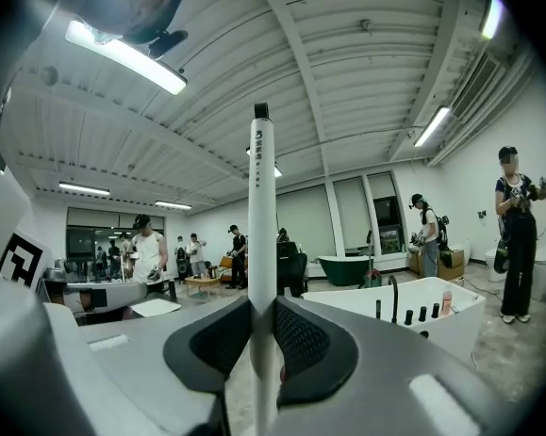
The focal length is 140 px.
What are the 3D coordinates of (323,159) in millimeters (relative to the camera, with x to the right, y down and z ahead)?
(1055, -1206, 2766)

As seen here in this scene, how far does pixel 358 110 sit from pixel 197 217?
563.0 cm

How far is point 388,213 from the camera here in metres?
3.094

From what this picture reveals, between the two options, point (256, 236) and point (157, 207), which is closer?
point (256, 236)

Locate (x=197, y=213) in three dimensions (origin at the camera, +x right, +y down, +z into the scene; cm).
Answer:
(-293.4, -20.1, 511.4)

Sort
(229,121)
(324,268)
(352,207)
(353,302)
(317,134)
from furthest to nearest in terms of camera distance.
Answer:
(352,207)
(324,268)
(317,134)
(229,121)
(353,302)

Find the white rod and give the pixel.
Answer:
[261, 188]

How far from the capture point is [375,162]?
3.012 meters

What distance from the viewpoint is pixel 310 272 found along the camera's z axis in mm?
3514

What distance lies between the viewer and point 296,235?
12.578ft

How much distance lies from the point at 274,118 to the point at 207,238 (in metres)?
4.401

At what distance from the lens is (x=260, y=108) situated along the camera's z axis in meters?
0.118

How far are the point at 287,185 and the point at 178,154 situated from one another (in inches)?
110.86

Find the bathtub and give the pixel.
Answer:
[459, 312]

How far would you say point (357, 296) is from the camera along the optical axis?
1.135m

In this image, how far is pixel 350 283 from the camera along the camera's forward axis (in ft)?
8.529

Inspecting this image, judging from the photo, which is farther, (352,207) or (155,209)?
(155,209)

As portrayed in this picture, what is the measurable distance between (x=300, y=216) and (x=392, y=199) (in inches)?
98.00

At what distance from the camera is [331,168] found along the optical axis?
340.2 centimetres
